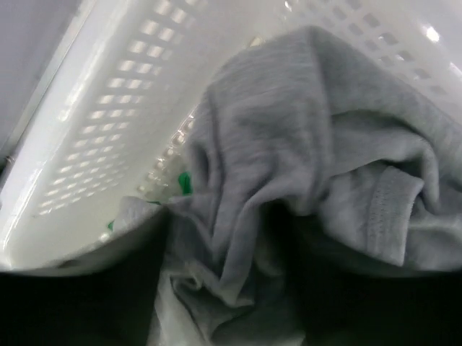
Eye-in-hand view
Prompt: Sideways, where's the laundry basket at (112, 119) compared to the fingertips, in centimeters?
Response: Close to 6.5 cm left.

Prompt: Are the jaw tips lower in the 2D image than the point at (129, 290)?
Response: No.

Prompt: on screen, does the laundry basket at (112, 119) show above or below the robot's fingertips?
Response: The laundry basket at (112, 119) appears above the robot's fingertips in the frame.

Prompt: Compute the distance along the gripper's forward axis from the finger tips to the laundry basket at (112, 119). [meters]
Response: About 0.043 m, forward only.

